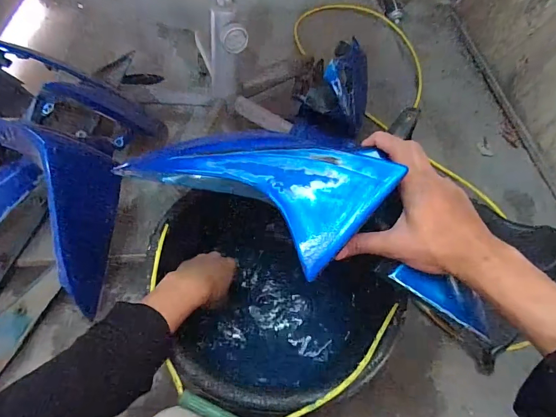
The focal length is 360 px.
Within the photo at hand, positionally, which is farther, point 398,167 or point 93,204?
point 93,204

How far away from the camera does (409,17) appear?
4.463 ft

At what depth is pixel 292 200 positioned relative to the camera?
1.155ft

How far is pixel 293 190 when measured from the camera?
1.169ft

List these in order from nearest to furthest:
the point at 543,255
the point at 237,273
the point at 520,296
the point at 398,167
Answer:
1. the point at 520,296
2. the point at 398,167
3. the point at 237,273
4. the point at 543,255

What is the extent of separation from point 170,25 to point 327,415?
1.19 meters

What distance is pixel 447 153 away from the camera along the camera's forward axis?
3.266 ft

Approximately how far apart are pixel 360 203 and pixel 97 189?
1.482 ft

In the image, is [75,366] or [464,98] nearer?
[75,366]

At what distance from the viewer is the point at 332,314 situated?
0.56 m

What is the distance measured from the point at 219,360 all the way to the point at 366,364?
0.21 m

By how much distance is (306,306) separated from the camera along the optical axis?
0.56 meters

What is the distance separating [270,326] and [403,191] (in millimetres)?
305

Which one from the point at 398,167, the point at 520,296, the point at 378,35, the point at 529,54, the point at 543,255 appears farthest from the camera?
the point at 378,35

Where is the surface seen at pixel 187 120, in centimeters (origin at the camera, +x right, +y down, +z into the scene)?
(-23.1, -22.3, 92.1)

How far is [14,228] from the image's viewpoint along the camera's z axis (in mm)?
669

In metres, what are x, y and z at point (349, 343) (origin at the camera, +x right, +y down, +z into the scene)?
(0.105, 0.198, 0.538)

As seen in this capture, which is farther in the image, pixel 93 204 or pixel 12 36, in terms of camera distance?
pixel 12 36

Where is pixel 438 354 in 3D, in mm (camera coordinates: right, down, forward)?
(291, 266, 668)

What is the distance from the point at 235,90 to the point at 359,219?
566 mm

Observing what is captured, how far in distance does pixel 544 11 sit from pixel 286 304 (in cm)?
104.6

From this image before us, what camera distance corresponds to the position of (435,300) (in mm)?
354

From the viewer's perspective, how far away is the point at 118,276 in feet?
2.28
